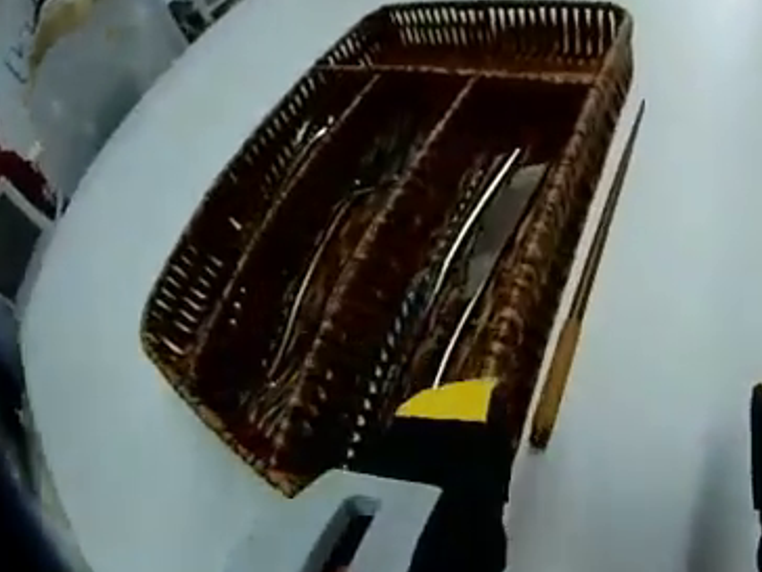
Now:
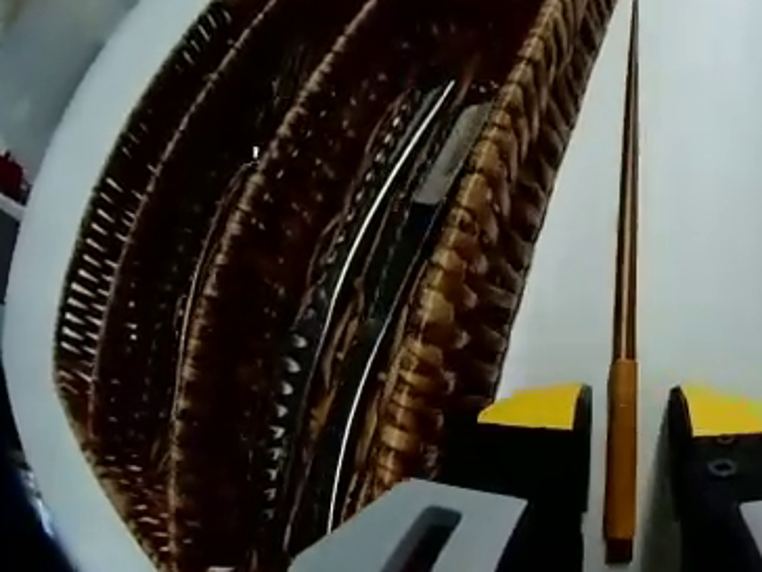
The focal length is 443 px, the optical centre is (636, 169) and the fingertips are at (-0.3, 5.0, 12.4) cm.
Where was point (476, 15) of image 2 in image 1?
[531, 101]
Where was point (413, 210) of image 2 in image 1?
[493, 228]
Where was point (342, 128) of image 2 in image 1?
[439, 171]
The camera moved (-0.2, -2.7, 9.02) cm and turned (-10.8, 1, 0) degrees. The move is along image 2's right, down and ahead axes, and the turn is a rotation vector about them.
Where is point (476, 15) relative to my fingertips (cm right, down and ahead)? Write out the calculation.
Same point in image 1: (531, 101)
Lens distortion: too large to triangulate
Estimated depth: about 16.0 cm
Right of the camera: about -6.4 cm
Down from the camera: about -6.1 cm
From the fingertips = (right, down, depth) - fingertips = (-6.4, -6.1, 16.0) - (-0.3, 5.0, 12.4) = (-6.1, -11.1, 3.6) cm
Between the fingers? no
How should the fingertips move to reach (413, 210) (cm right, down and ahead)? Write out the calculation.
Same point in image 1: (493, 228)
Lens distortion: too large to triangulate
Estimated depth: about 14.5 cm
Right of the camera: about -8.1 cm
Down from the camera: about 1.5 cm
From the fingertips = (right, down, depth) - fingertips = (-8.1, 1.5, 14.5) - (-0.3, 5.0, 12.4) = (-7.8, -3.5, 2.1) cm
Between the fingers? no
